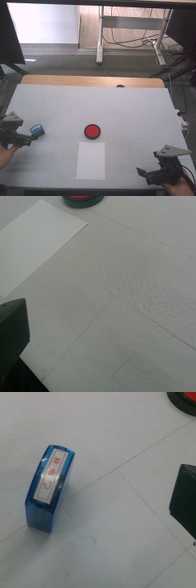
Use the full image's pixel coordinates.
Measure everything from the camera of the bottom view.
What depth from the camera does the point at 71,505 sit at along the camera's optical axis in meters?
0.179

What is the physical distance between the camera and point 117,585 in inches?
6.34

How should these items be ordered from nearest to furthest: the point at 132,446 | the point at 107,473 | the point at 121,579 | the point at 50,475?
the point at 50,475 → the point at 121,579 → the point at 107,473 → the point at 132,446

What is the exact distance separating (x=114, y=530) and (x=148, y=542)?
0.095 feet

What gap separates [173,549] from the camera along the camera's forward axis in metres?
0.185

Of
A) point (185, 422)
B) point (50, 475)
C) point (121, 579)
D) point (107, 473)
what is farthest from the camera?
point (185, 422)

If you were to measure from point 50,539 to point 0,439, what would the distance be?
0.358ft

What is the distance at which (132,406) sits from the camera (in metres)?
0.246

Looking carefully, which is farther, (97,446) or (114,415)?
(114,415)

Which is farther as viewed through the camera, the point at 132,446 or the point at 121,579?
the point at 132,446

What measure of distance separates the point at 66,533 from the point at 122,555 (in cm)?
4.8

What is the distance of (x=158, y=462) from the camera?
220 mm

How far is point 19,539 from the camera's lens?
0.156m

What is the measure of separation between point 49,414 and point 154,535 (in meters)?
0.158

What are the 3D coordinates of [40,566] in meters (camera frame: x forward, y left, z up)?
(0.152, 0.044, -0.059)

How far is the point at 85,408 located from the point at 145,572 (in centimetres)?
17.3

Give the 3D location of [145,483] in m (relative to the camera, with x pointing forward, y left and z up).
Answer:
(0.206, -0.043, 0.006)

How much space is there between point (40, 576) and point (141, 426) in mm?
183

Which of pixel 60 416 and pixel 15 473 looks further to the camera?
pixel 60 416

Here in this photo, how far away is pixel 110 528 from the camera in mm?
179

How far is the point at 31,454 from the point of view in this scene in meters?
0.189

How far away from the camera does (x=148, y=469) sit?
0.700 feet

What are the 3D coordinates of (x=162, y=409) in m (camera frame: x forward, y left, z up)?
(0.255, -0.072, 0.093)
